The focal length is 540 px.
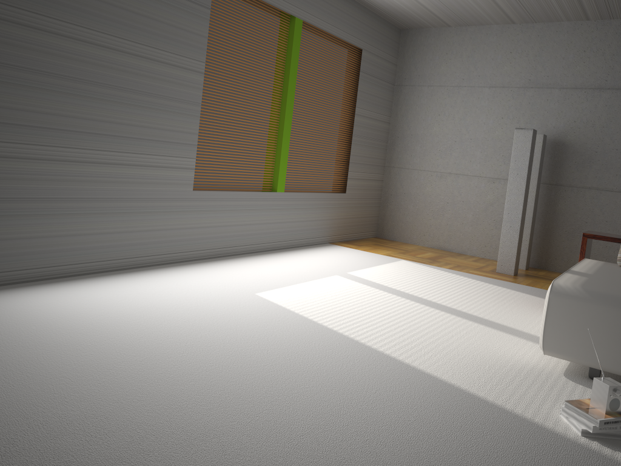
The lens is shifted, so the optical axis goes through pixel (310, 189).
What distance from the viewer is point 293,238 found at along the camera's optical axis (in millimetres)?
6358

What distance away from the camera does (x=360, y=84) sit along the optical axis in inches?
284

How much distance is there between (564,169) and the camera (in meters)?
6.73

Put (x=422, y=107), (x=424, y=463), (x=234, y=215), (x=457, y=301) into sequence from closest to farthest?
(x=424, y=463), (x=457, y=301), (x=234, y=215), (x=422, y=107)

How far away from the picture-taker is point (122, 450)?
186 cm

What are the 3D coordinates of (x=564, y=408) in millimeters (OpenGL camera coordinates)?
(1176, -1010, -2479)

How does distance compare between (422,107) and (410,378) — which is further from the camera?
(422,107)

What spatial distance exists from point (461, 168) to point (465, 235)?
0.94 metres

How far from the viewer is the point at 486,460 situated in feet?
6.75

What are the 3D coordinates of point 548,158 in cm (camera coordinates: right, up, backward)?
(304, 40, -684)

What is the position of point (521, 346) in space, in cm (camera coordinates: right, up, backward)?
(139, -103, -353)

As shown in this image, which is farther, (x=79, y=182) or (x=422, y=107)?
(x=422, y=107)

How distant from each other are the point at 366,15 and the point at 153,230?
13.8 ft

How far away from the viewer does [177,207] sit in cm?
480

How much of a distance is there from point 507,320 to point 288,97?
3232 mm

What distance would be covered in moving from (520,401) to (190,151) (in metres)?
3.35

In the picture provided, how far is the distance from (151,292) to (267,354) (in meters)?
1.32

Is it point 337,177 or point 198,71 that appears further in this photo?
point 337,177

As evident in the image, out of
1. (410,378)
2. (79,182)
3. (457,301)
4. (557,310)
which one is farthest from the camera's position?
(457,301)

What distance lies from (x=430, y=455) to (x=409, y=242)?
233 inches

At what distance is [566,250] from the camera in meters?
6.70

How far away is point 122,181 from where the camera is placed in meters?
4.28

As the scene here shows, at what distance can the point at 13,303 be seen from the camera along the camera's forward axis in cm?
327
